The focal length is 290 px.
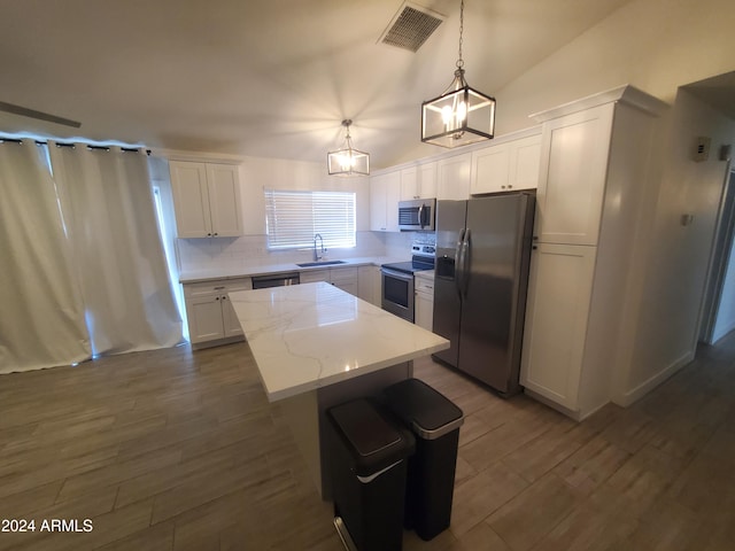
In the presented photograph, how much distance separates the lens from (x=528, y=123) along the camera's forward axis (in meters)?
2.94

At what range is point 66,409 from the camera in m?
2.43

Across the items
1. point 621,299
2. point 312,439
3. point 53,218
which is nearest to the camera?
point 312,439

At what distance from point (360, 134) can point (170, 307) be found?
10.7ft

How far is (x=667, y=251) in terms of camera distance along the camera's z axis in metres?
2.36

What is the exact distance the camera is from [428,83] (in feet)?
9.41

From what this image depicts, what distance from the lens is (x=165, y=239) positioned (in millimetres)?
3607

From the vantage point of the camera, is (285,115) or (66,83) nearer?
(66,83)

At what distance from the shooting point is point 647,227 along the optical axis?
7.27ft

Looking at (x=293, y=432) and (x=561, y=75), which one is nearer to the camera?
(x=293, y=432)

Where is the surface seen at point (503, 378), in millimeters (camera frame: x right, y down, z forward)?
(1171, 884, 2457)

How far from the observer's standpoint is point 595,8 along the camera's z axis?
2205 millimetres

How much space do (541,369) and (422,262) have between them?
1.98 m

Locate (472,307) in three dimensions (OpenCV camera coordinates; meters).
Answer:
(0.97, 0.29, 2.65)

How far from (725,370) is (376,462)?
4058 mm

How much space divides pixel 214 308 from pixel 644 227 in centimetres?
426

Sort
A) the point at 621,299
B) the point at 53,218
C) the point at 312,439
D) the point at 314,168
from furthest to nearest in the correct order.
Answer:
1. the point at 314,168
2. the point at 53,218
3. the point at 621,299
4. the point at 312,439

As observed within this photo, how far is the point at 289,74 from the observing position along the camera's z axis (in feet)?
8.07

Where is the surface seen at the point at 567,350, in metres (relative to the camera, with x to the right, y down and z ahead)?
(1.55, 0.58, 2.21)

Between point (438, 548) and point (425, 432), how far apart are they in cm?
68

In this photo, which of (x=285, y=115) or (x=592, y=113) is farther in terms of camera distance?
(x=285, y=115)

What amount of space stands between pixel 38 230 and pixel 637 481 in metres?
5.44

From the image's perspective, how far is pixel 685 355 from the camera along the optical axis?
2.97 metres
